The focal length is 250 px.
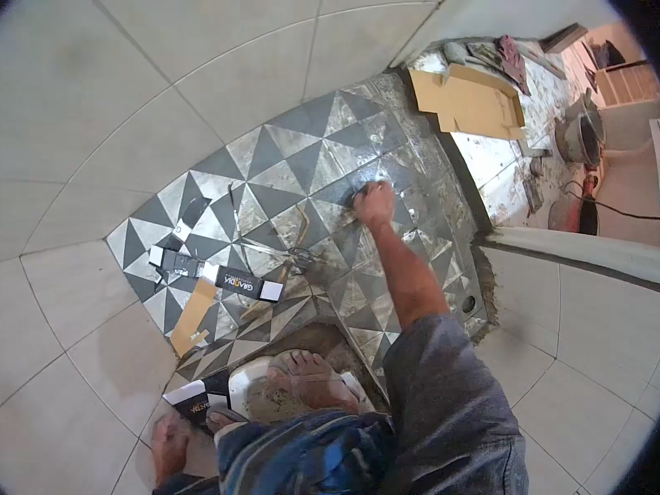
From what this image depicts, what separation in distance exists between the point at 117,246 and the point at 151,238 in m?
0.142

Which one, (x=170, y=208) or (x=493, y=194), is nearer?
(x=170, y=208)

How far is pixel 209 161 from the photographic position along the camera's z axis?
0.623m

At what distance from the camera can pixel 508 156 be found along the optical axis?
726 millimetres

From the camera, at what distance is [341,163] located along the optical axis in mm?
701

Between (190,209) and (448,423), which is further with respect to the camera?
(190,209)

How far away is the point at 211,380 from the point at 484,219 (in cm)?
96.0

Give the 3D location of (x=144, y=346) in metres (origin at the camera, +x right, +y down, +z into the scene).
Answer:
(-0.521, 0.285, 0.537)

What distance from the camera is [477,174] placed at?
0.710 metres

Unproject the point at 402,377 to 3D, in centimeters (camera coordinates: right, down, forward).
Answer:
(8.7, 15.0, 26.1)

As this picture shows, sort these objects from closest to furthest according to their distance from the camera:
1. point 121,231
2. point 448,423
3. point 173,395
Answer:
point 448,423
point 173,395
point 121,231

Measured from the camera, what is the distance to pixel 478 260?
830 millimetres

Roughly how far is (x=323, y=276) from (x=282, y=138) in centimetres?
41.0

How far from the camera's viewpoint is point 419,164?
2.471 feet

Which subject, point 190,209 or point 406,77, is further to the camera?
point 406,77

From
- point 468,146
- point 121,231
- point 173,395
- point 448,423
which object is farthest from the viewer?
point 468,146

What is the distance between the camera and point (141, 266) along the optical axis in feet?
2.020

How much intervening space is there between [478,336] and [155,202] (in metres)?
1.238

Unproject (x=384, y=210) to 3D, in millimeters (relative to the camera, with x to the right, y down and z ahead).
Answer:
(125, -83, 566)

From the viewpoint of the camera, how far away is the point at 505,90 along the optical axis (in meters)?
0.676

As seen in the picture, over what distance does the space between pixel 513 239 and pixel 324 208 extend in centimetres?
67.8

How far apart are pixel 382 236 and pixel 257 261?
1.203 feet

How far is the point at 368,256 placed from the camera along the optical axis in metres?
0.746
